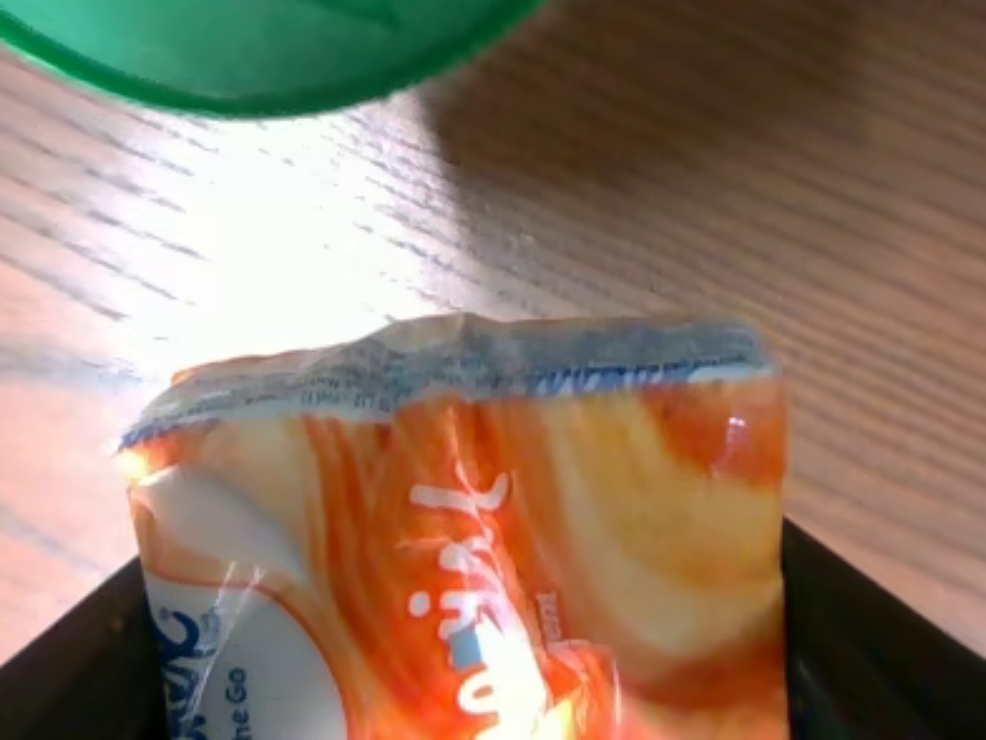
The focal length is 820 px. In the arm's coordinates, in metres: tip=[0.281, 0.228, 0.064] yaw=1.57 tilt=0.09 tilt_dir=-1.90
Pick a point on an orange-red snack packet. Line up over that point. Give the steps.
Orange-red snack packet: pixel (456, 499)
Going straight down, the gripper lands at: (487, 310)
Error right in the picture ≈ 0.002 m
Error up in the picture ≈ 0.027 m, ignoring height (the point only appears below the landing spot because of the viewpoint)
Picture right, in the arm's axes = (cos(yaw), sin(yaw)) = (cos(1.57), sin(1.57)) = (0.001, 1.000)
Picture up, in the arm's axes = (-sin(yaw), cos(yaw)) = (-1.000, 0.001)
Move = error right · picture right + error up · picture up = 0.002 · (0.001, 1.000) + 0.027 · (-1.000, 0.001) = (-0.027, 0.002) m
Goal = tip + move = (0.281, 0.228) + (-0.027, 0.002) = (0.254, 0.230) m
Distance to move = √((-0.027)² + 0.002²) = 0.027 m
Lined up already (within 0.02 m)? 0.027 ≥ 0.02, so no
